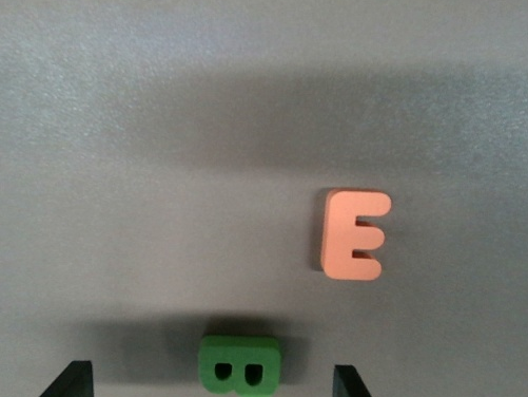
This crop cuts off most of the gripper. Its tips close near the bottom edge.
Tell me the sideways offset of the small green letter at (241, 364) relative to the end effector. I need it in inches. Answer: Roughly 0.4 in right for the small green letter at (241, 364).
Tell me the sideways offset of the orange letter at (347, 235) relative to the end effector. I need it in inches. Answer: Roughly 1.9 in right for the orange letter at (347, 235).
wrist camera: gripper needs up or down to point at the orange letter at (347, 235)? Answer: Up, toward the orange letter at (347, 235).
